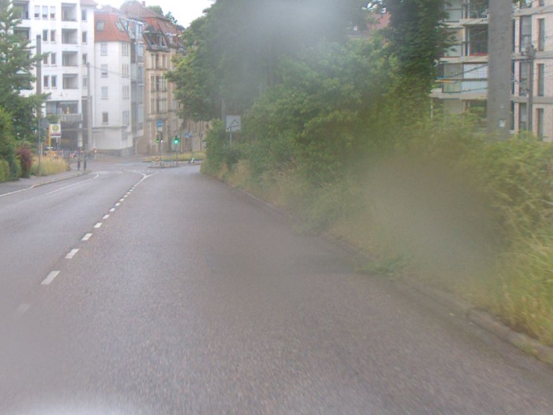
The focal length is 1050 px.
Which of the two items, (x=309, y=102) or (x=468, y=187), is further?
(x=309, y=102)

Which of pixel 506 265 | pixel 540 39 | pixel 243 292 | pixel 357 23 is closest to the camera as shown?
pixel 506 265

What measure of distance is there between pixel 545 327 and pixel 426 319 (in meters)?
1.48

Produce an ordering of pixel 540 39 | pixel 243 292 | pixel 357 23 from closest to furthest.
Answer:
pixel 243 292 → pixel 357 23 → pixel 540 39

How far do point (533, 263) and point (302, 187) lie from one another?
61.7ft

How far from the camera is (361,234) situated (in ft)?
54.6

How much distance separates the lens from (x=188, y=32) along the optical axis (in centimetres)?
4707

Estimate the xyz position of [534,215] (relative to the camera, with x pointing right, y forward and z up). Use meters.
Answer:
(2.67, 11.17, -0.07)

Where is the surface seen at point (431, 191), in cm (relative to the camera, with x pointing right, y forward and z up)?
(195, 1350, 19)

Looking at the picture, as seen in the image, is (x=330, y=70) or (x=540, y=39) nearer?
(x=330, y=70)

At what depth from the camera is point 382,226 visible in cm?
1481

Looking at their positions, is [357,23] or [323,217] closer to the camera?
[323,217]

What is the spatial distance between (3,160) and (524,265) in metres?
44.2

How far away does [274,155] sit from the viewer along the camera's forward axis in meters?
30.7

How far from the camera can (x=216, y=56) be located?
46662 mm

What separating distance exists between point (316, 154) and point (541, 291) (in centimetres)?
1506

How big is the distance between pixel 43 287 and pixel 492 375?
5767 millimetres

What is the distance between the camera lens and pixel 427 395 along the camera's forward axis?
6.84 metres

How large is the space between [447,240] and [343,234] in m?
5.68

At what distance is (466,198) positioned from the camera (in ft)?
41.2

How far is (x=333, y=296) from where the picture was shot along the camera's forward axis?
11273mm

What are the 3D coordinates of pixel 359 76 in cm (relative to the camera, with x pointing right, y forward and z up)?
(179, 2279, 269)

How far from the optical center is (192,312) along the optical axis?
33.0 ft
